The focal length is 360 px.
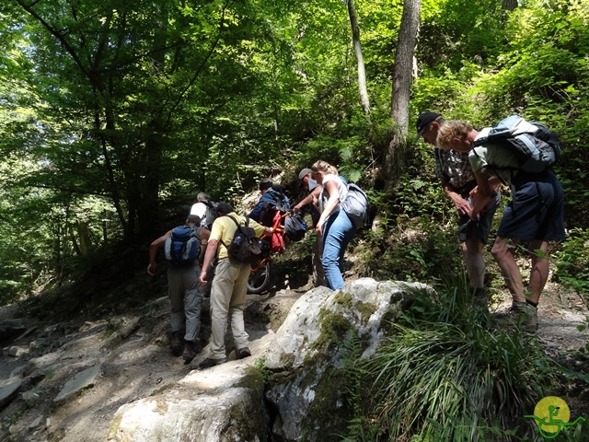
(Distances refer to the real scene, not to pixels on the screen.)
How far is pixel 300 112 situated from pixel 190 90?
11.1 ft

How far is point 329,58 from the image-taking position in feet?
41.7

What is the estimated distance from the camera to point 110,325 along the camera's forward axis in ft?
24.7

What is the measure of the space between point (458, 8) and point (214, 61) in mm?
8437

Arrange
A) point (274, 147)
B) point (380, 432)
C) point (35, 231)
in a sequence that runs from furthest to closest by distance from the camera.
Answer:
point (35, 231) > point (274, 147) > point (380, 432)

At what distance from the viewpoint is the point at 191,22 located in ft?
29.9

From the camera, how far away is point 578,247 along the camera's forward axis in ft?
15.1

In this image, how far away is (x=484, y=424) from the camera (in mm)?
2244

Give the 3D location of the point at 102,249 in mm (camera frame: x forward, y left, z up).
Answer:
(11836, 6265, -917)

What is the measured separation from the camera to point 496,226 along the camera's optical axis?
5742mm

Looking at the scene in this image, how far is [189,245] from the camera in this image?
544cm

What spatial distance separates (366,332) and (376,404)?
682mm

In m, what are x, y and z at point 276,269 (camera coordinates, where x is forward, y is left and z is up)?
(7.74, 0.38, -1.03)

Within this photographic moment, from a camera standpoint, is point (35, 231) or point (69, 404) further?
point (35, 231)

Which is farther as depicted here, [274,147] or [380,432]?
[274,147]

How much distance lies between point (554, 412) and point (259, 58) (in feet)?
33.8

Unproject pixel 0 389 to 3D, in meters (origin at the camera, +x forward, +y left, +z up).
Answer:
(6.15, 4.99, -2.85)

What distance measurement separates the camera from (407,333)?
308 cm

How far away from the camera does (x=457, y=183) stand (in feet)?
13.8

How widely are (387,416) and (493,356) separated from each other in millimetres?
870

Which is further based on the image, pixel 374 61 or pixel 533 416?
pixel 374 61

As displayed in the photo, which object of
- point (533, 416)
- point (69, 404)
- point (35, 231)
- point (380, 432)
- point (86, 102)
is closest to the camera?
point (533, 416)

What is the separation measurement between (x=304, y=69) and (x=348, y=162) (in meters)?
5.10
